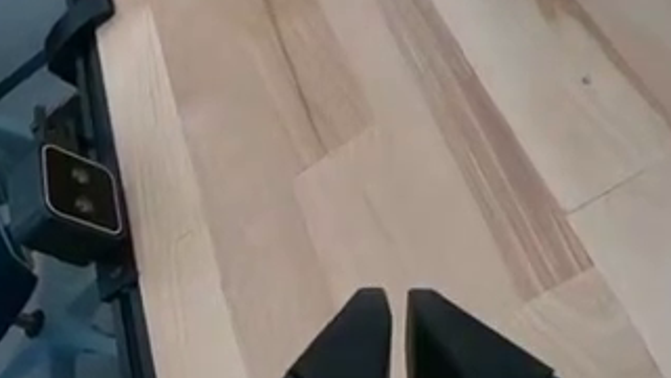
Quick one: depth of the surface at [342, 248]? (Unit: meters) around 0.278 m
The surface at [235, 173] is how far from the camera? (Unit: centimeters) around 32.4 cm
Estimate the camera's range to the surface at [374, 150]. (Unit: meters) around 0.289 m
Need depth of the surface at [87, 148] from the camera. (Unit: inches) around 15.3 in
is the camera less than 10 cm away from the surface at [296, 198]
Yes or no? no
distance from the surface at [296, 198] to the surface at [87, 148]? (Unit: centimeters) around 15.5 cm
